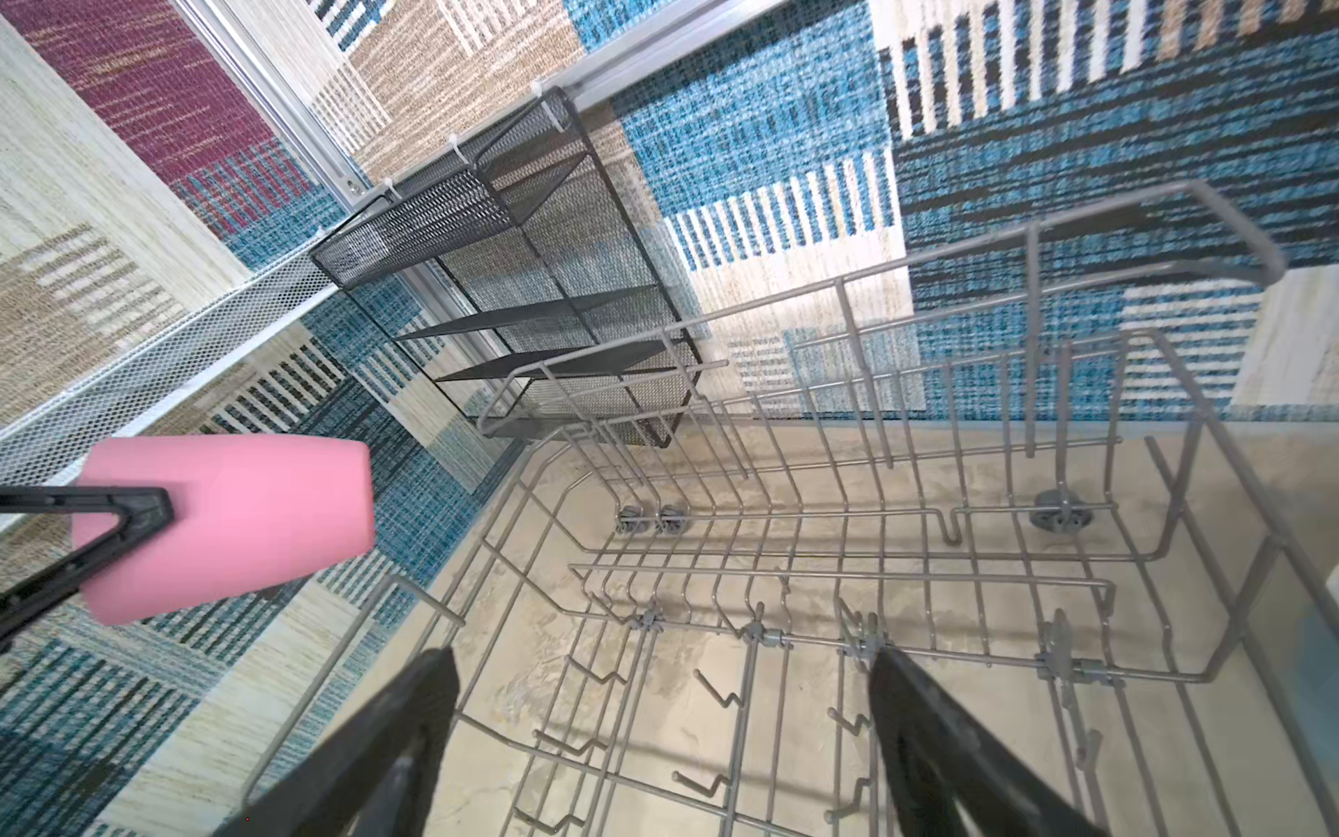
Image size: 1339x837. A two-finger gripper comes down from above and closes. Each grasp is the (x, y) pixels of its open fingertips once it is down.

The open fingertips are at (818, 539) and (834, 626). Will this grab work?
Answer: No

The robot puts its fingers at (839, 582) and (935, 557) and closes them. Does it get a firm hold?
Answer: No

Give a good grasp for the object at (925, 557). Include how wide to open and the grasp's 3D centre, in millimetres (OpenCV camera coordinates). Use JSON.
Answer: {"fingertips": [[876, 541], [900, 601]], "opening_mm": 54, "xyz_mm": [184, 120, 386]}

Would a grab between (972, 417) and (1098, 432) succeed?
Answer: No

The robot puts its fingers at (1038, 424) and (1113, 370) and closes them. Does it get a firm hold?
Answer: No

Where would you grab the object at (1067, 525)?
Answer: [[1041, 384], [1077, 405]]

